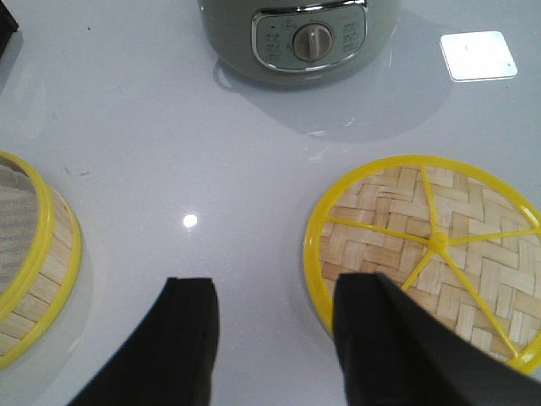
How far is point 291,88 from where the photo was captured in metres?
0.520

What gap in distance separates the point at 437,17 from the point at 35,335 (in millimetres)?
596

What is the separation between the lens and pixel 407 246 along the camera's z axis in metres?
0.357

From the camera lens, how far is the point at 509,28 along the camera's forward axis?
54.2cm

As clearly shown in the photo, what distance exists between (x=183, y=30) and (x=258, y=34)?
0.211m

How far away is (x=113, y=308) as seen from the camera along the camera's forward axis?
0.391 meters

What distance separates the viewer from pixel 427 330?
82 mm

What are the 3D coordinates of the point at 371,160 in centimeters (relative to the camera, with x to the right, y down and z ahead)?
(11.3, -3.6, 45.4)

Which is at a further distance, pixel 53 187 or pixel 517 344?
pixel 53 187

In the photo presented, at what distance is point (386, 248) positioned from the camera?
36.1 centimetres

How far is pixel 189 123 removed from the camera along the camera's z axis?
0.504 meters

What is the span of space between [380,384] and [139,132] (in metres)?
0.475

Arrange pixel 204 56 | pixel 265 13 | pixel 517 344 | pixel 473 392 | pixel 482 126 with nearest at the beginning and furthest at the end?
pixel 473 392 → pixel 517 344 → pixel 265 13 → pixel 482 126 → pixel 204 56

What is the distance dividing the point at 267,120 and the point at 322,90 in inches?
3.18

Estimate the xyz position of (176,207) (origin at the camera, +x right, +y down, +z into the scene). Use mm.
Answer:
(-97, 15, 443)

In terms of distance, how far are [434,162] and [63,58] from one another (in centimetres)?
50.7

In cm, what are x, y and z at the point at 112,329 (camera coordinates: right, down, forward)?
(-14.1, 12.3, 38.1)

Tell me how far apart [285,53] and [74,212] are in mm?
282

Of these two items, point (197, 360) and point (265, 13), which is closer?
point (197, 360)

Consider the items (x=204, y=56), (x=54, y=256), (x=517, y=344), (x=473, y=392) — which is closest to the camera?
(x=473, y=392)

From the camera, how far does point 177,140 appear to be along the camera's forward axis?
1.612 feet

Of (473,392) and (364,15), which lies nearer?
(473,392)

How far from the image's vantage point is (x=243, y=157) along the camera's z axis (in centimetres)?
47.0
